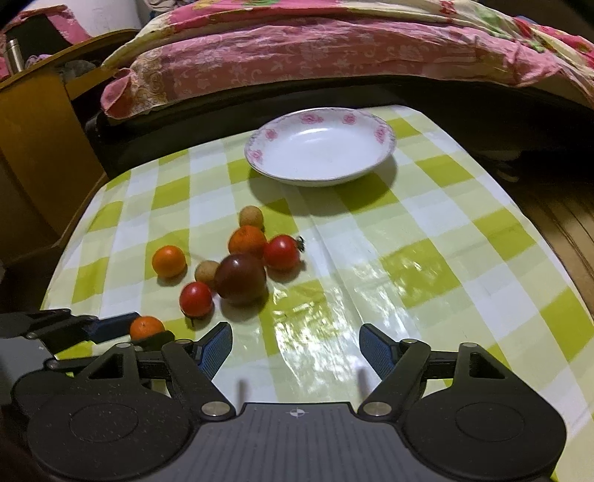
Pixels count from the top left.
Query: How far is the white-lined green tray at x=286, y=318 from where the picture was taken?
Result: I can't spot any white-lined green tray.
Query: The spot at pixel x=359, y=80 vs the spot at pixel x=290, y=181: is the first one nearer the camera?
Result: Nope
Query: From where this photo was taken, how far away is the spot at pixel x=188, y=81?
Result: About 13.3 inches
